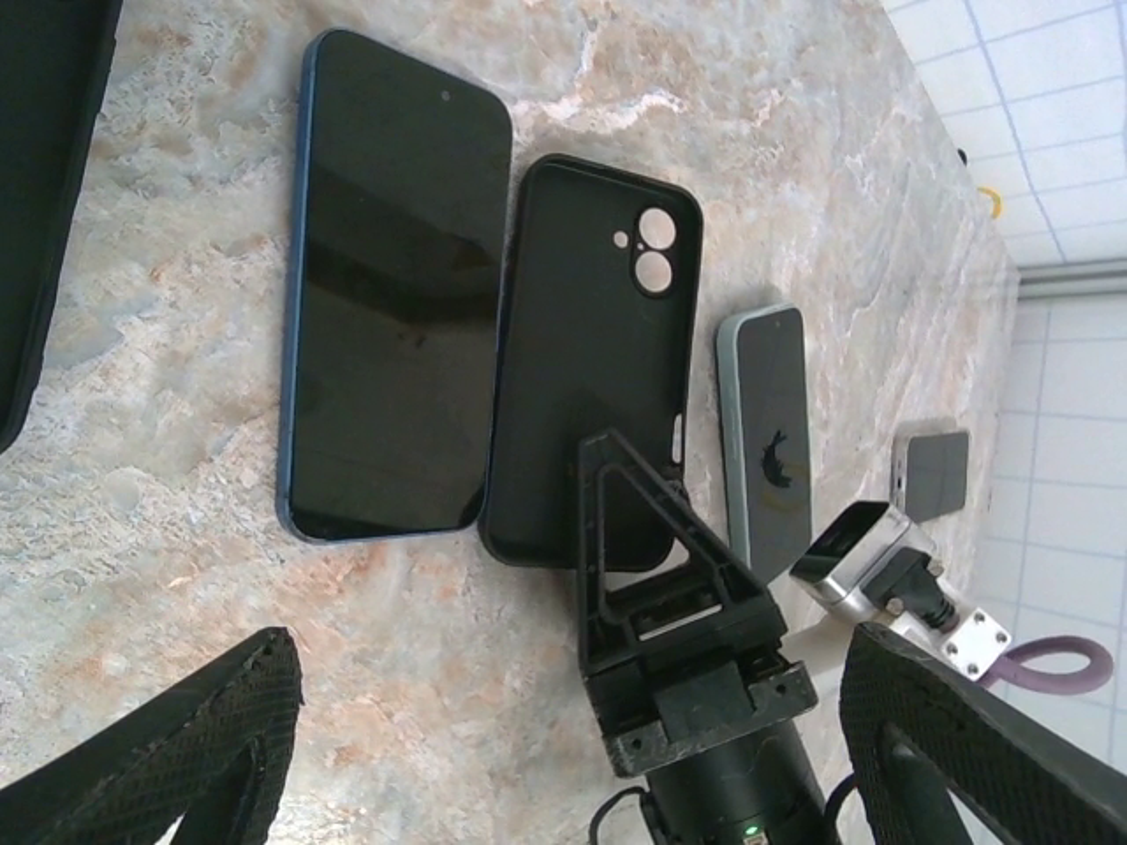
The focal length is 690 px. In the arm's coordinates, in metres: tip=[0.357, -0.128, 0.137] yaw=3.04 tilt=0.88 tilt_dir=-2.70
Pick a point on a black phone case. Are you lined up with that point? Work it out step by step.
Black phone case: pixel (596, 347)
Where the gripper would land, going straight down: (224, 527)
Gap right in the picture ≈ 0.140 m
Gap up in the picture ≈ 0.052 m
Picture right, in the arm's axes = (cos(yaw), sin(yaw)) = (cos(3.04), sin(3.04)) = (-0.995, 0.101)
Picture up, in the arm's axes = (-sin(yaw), cos(yaw)) = (-0.101, -0.995)
Move = gap right * picture right + gap up * picture up = 0.140 * (-0.995, 0.101) + 0.052 * (-0.101, -0.995) = (-0.145, -0.038) m
New position = tip + move = (0.357, -0.128) + (-0.145, -0.038) = (0.212, -0.166) m
Distance to move = sqrt((-0.145)^2 + (-0.038)^2) = 0.150 m
Lined up (within 0.02 m)? 0.150 >= 0.02, so no
